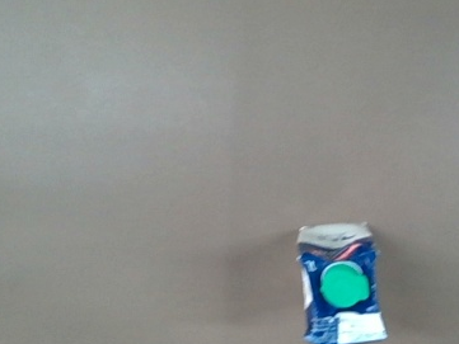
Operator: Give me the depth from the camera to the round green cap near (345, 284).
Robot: around 37.8 cm
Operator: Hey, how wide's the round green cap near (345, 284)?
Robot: around 3.7 cm
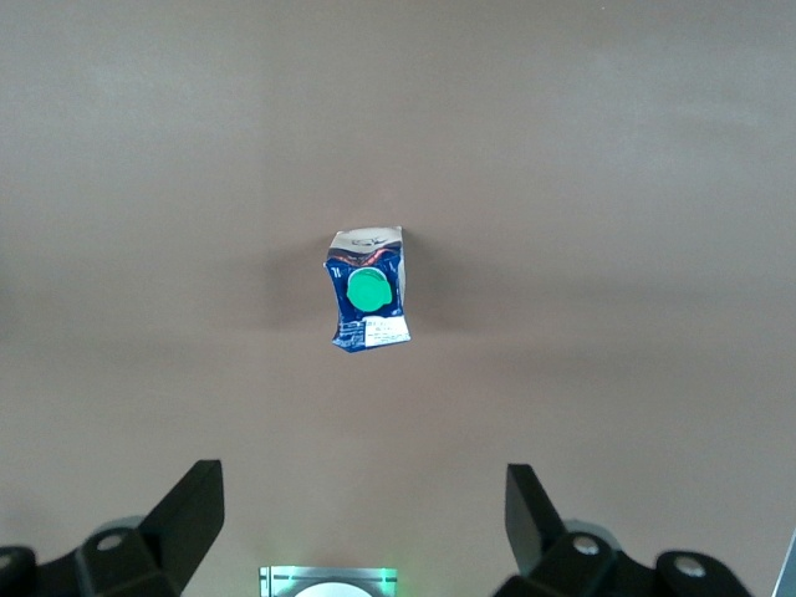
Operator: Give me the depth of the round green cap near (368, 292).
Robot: around 38.2 cm
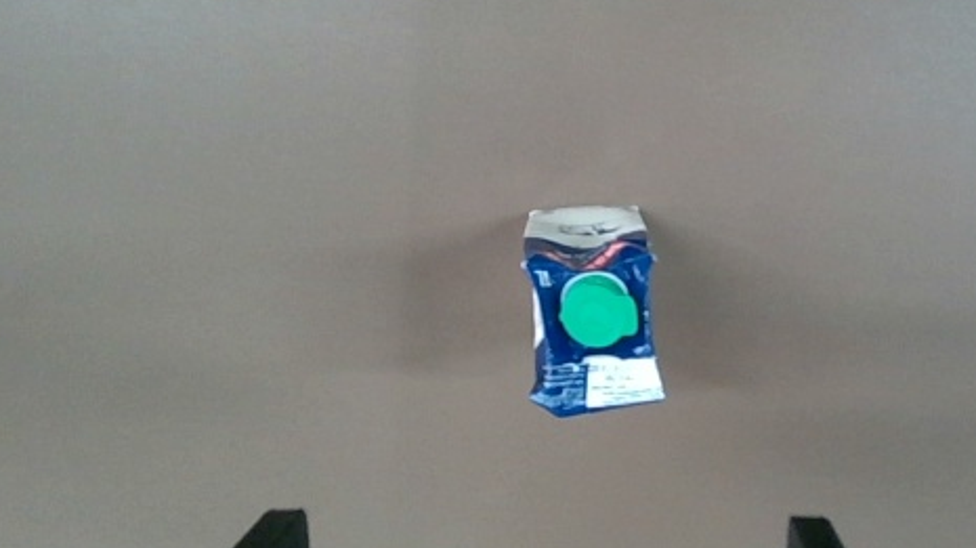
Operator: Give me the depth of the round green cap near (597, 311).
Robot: around 37.8 cm
